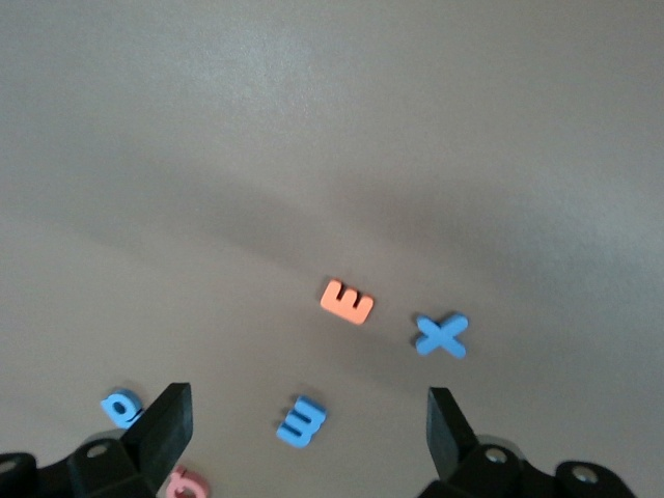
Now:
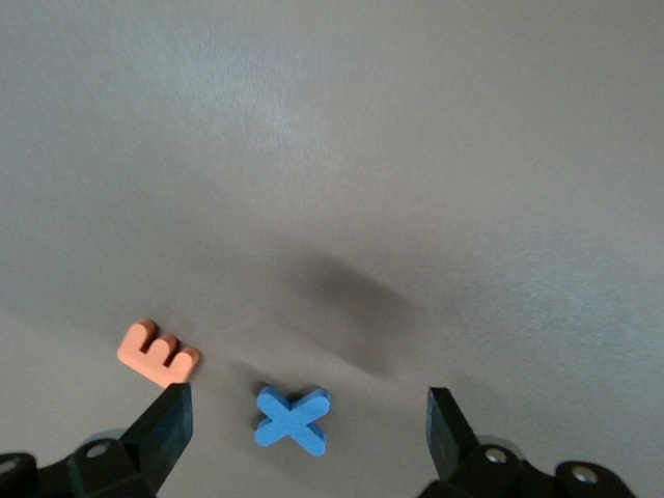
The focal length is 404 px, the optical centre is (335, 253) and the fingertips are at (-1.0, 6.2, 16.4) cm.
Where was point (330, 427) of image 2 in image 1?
[469, 337]
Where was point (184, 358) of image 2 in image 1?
[367, 301]
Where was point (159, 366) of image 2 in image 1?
[349, 308]
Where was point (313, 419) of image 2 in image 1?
[457, 333]
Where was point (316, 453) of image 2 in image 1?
[459, 356]
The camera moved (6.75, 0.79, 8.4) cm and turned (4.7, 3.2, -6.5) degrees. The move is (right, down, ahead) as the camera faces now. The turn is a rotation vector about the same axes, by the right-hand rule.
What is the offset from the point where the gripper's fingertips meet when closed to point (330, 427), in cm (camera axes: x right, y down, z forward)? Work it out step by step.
Same point in image 1: (469, 337)
Lens distortion: small
With the camera's turn undone = (469, 337) rotated by (-4.7, -3.2, 6.5) degrees = (435, 384)
Shift in x = 435 - 330 = 105 px
Pixels from centre = 435 - 335 = 100 px
Depth = (focal length · move right - pixels from centre · move ahead) / shift = (404 · 6.75 - 100 · 8.4) / 105 = (2727 - 840) / 105 = 1887 / 105 = 18.0 cm
Right of the camera = (x - centre x) · depth / focal length = (330 - 335) · 18.0 / 404 = -0.2 cm
Down from the camera = (y - centre y) · depth / focal length = (427 - 253) · 18.0 / 404 = 7.8 cm
Offset = (right, down, depth) - fingertips = (-0.2, 7.8, 18.0) - (-1.0, 6.2, 16.4) = (0.8, 1.6, 1.6) cm
If I closed now, would that point be between the fingertips? maybe
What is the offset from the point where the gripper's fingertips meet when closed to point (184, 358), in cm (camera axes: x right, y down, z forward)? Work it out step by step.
Same point in image 1: (367, 301)
Lens distortion: small
With the camera's turn undone = (367, 301) rotated by (-4.7, -3.2, 6.5) degrees = (337, 337)
Shift in x = 337 - 184 = 153 px
Pixels from centre = 337 - 335 = 2 px
Depth = (focal length · move right - pixels from centre · move ahead) / shift = (404 · 6.75 - 2 · 8.4) / 153 = (2727 - 16.8) / 153 = 2710.2 / 153 = 17.7 cm
Right of the camera = (x - centre x) · depth / focal length = (184 - 335) · 17.7 / 404 = -6.6 cm
Down from the camera = (y - centre y) · depth / focal length = (358 - 253) · 17.7 / 404 = 4.6 cm
Offset = (right, down, depth) - fingertips = (-6.6, 4.6, 17.7) - (-1.0, 6.2, 16.4) = (-5.6, -1.6, 1.3) cm
If I closed now, would that point be between the fingertips? no
